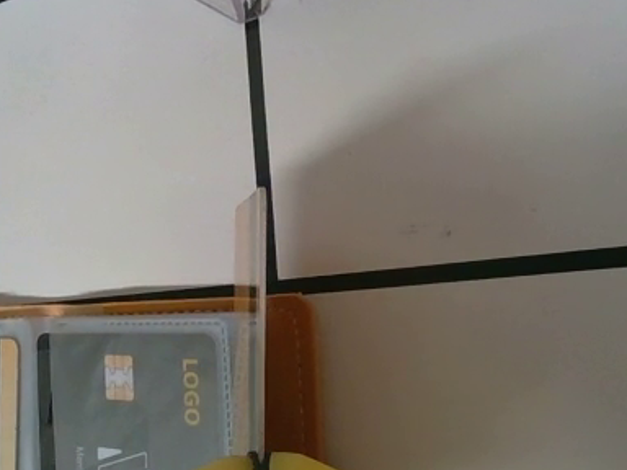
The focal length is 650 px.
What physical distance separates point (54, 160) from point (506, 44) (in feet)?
0.412

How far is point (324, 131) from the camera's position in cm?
15.4

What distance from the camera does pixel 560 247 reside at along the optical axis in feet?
0.438

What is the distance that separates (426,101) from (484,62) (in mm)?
14

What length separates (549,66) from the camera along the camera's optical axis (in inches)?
5.40

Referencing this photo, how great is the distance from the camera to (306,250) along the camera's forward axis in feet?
0.502

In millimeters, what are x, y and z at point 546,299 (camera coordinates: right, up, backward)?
(46, -13, -134)

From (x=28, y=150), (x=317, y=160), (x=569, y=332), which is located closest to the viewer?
(x=569, y=332)

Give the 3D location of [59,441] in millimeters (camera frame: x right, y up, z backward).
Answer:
(-65, -53, -159)

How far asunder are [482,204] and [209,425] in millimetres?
77

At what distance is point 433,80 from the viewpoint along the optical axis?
145 mm

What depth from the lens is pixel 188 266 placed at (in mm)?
165

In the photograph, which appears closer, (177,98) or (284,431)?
(284,431)

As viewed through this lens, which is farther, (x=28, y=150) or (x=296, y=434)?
(x=28, y=150)

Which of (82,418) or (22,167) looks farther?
(22,167)

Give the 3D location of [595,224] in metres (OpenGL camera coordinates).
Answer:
(0.055, 0.002, -0.132)

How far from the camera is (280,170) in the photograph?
0.516 ft

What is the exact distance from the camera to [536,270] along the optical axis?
0.443 ft

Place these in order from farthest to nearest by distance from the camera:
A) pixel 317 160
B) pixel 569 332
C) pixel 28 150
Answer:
pixel 28 150 > pixel 317 160 > pixel 569 332

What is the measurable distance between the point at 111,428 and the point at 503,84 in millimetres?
119

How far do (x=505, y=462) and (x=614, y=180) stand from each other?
60mm

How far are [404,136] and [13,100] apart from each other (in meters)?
0.123

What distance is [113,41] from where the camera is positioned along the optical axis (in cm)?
17.9
